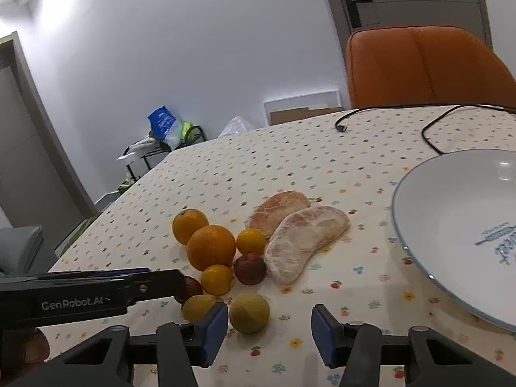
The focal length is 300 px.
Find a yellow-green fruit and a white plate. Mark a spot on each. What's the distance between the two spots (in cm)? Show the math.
Yellow-green fruit: at (250, 310), depth ≈ 19.2 cm
White plate: at (491, 223), depth ≈ 20.0 cm
Offset across the image ≈ 20.6 cm
Depth offset = 20.0 - 19.2 = 0.8 cm
Straight-line distance = √(offset across the image² + depth offset²) = √(20.6² + 0.8²) = 20.6 cm
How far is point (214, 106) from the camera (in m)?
1.79
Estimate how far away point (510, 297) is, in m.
0.15
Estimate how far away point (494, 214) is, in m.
0.20
